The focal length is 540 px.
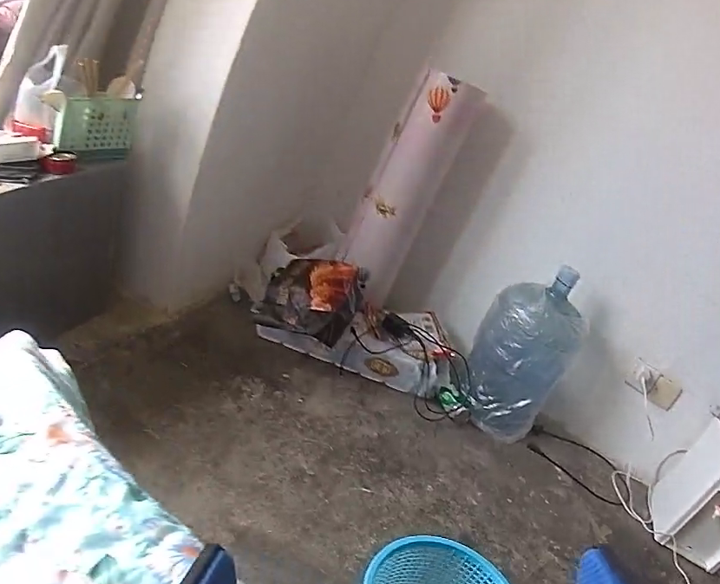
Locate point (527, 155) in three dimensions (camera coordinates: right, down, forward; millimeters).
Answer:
(458, -404, 1436)

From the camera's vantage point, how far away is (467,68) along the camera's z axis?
1.443m

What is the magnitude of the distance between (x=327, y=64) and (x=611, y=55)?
0.761 m

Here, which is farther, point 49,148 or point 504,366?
point 504,366

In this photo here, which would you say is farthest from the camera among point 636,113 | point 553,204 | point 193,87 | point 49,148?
point 553,204

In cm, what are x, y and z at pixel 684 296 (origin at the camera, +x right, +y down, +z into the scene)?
(91.0, -3.1, 132.9)

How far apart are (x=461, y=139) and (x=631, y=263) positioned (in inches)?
23.03

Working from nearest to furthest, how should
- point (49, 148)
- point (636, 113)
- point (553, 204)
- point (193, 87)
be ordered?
point (49, 148) → point (193, 87) → point (636, 113) → point (553, 204)

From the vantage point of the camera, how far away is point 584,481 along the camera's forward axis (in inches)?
54.33

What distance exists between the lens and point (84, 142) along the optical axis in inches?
40.63

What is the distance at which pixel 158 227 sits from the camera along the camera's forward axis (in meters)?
1.266

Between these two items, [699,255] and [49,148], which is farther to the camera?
[699,255]

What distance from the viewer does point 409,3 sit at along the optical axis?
1.459m

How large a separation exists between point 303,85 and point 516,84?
0.578 metres

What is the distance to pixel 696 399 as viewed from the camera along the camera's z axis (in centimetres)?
136.6

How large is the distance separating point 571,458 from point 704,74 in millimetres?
1204

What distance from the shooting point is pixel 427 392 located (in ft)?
4.640

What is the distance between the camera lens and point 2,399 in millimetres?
340

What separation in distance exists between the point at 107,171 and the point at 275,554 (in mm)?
859

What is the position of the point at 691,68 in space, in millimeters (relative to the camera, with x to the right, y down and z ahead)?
(857, -670, 1168)

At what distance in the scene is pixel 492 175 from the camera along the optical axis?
1.495 meters

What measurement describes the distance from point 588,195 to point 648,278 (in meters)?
0.289

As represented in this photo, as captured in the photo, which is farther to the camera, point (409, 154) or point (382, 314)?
point (382, 314)
